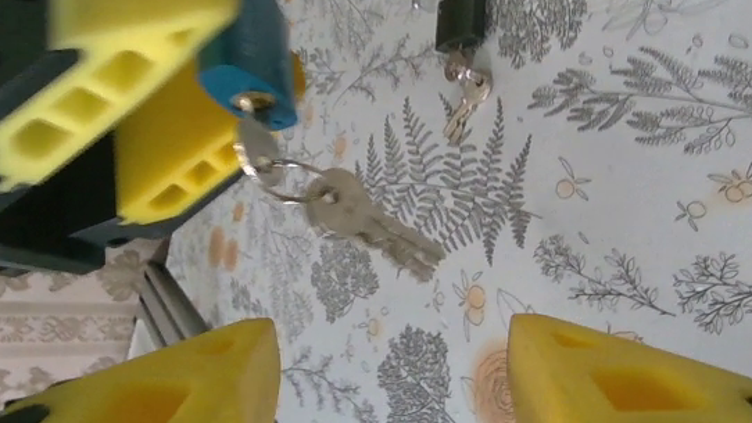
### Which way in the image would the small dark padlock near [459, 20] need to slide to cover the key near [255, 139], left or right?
Left

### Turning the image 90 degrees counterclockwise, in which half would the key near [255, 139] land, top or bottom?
Bottom

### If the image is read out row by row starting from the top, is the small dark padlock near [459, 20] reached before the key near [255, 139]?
Yes

